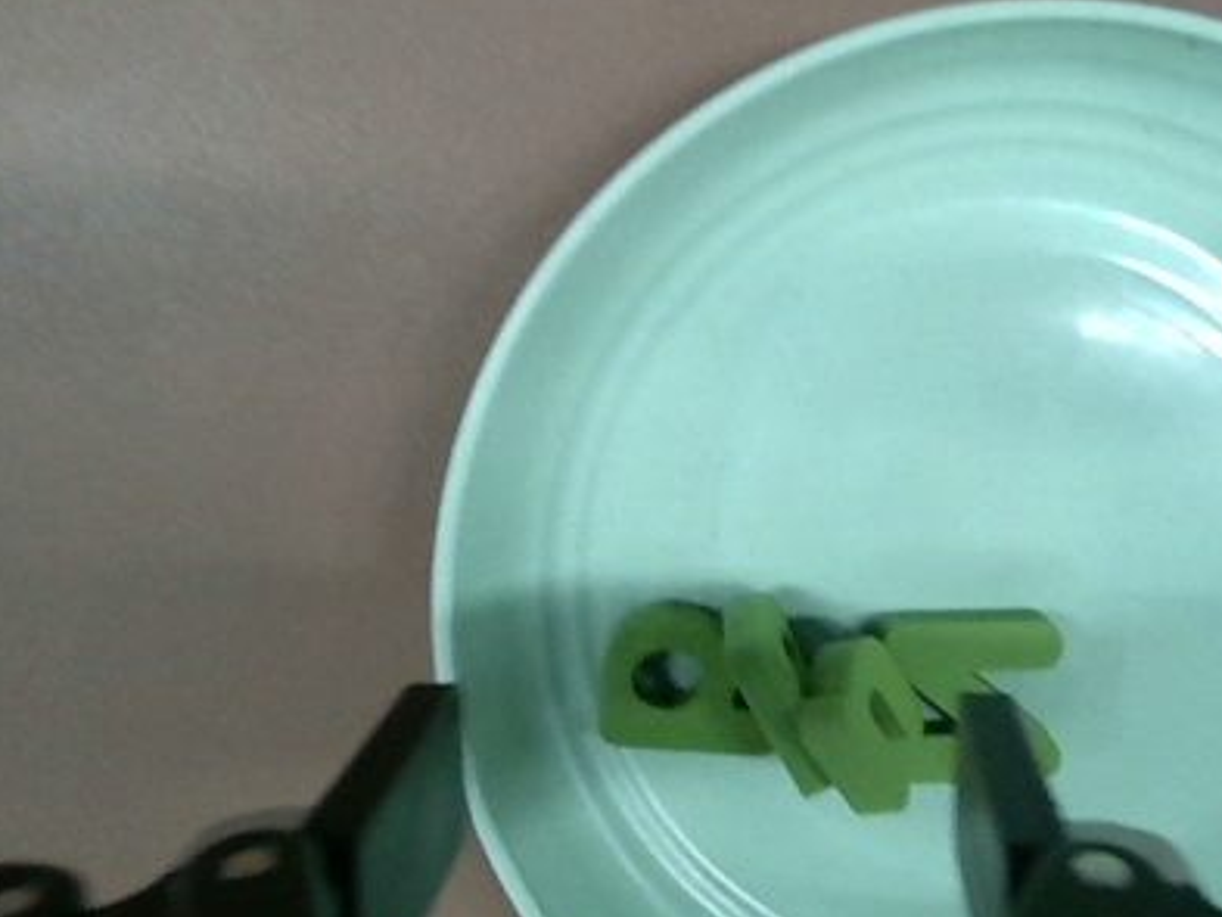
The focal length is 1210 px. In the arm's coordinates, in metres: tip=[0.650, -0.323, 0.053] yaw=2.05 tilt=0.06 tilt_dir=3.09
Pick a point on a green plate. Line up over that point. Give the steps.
Green plate: at (1096, 315)
Going straight down, the gripper lands at: (717, 672)
Error right in the image ≈ 0.068 m
Error up in the image ≈ 0.059 m
Image right, in the arm's axes = (cos(yaw), sin(yaw)) = (cos(2.05), sin(2.05)) = (-0.461, 0.887)
Image up, in the arm's axes = (-sin(yaw), cos(yaw)) = (-0.887, -0.461)
Move = error right × image right + error up × image up = 0.068 × (-0.461, 0.887) + 0.059 × (-0.887, -0.461) = (-0.084, 0.033) m
New position = tip + move = (0.650, -0.323) + (-0.084, 0.033) = (0.566, -0.290) m
Length of the move = √((-0.084)² + 0.033²) = 0.090 m
Lined up before the move (within 0.02 m)? 0.090 ≥ 0.02, so no
